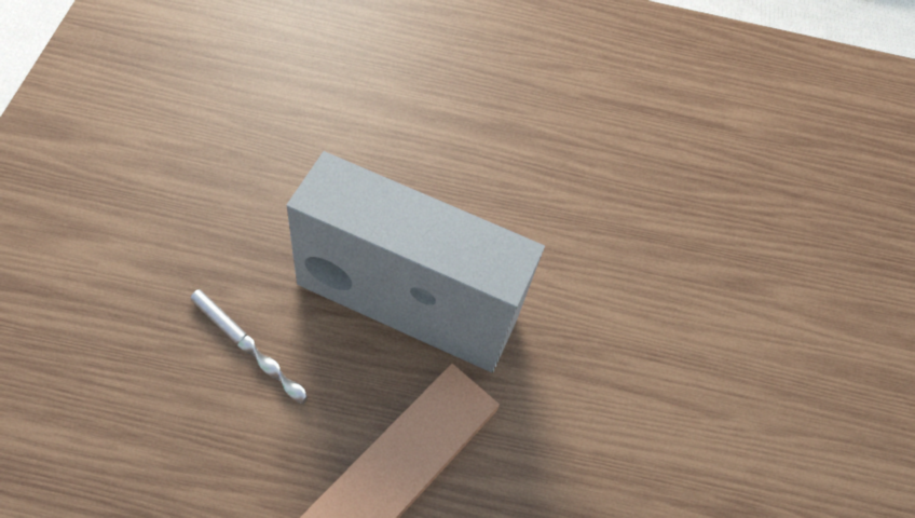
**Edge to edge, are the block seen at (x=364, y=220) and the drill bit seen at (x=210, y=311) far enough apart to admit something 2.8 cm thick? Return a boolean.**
True

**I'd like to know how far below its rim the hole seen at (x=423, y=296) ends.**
0.5 cm

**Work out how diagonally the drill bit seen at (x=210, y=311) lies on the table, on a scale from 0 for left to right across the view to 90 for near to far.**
42 deg

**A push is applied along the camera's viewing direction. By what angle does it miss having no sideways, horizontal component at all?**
31 deg

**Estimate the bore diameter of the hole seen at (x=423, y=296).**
1.4 cm

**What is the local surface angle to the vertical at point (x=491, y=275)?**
90 deg

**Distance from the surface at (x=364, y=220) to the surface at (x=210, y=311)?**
10.7 cm

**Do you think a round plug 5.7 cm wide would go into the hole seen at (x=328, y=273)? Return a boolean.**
False

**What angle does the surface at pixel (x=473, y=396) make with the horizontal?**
0 deg

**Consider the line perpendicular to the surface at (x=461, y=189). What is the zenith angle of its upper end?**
0 deg

